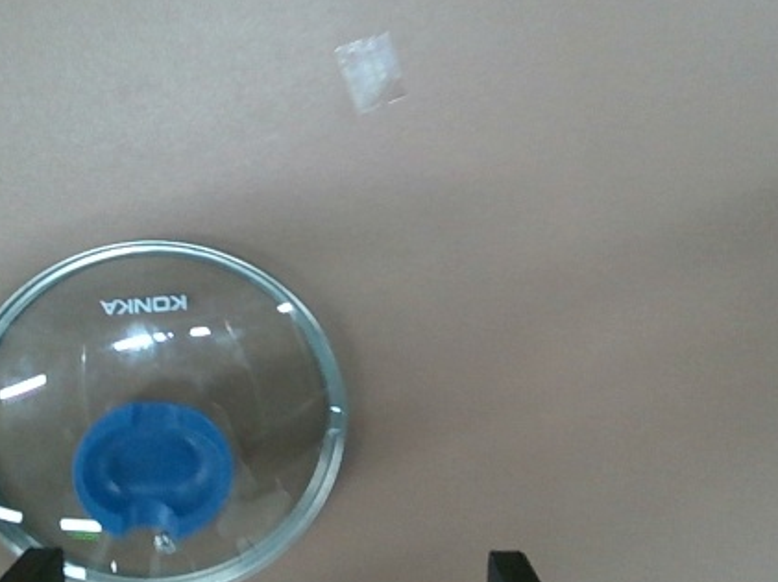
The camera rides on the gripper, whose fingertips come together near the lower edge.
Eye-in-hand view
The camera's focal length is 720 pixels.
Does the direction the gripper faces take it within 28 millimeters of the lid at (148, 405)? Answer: No
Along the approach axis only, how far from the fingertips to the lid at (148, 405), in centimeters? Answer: 12.7 centimeters forward.
